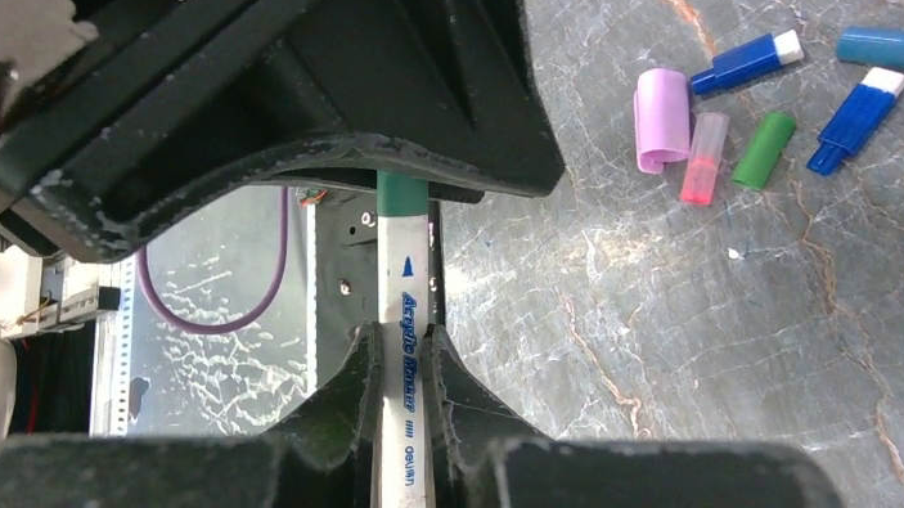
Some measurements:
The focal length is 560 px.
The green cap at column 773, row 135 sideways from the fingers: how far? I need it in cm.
right: 14.9

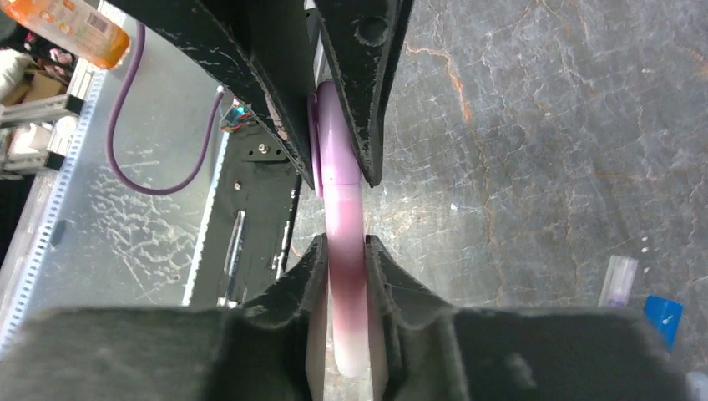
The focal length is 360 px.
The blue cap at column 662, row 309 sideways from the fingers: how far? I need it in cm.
right: 18.7

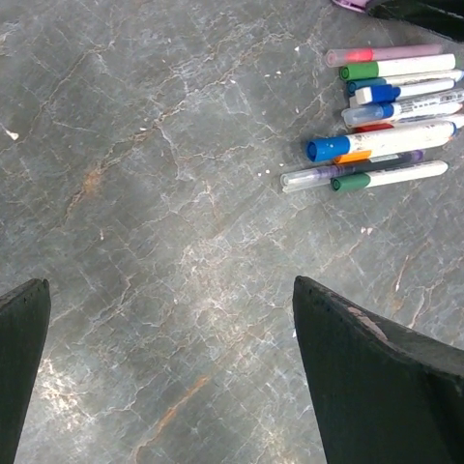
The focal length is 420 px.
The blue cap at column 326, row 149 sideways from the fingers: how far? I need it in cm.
right: 11.7

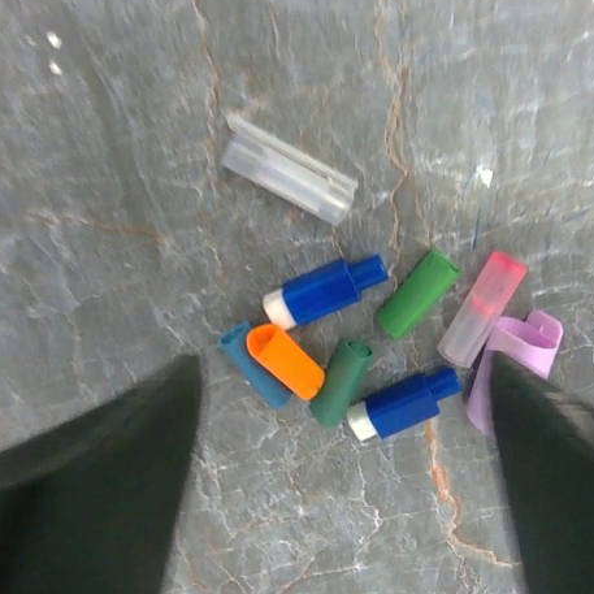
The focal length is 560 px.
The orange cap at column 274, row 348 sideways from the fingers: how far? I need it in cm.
left: 2.3

